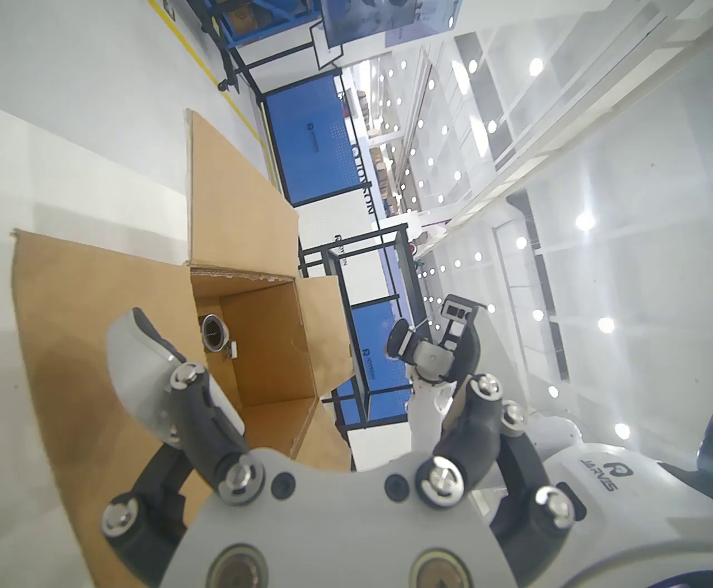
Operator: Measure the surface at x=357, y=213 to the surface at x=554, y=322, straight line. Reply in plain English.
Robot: About 3.91m apart.
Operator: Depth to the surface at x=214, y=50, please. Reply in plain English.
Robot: It's roughly 2.17m from the lens.
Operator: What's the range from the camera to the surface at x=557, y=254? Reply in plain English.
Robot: 4.10m.
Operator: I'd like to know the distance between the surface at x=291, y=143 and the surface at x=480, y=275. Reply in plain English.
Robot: Estimated: 4.39m.
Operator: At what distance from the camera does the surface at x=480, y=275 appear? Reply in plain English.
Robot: I'd say 5.45m.
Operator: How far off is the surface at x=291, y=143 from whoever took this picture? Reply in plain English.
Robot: I'd estimate 3.17m.
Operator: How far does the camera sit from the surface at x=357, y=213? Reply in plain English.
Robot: Roughly 3.14m.
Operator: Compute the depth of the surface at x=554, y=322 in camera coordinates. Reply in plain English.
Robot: Estimated at 4.38m.
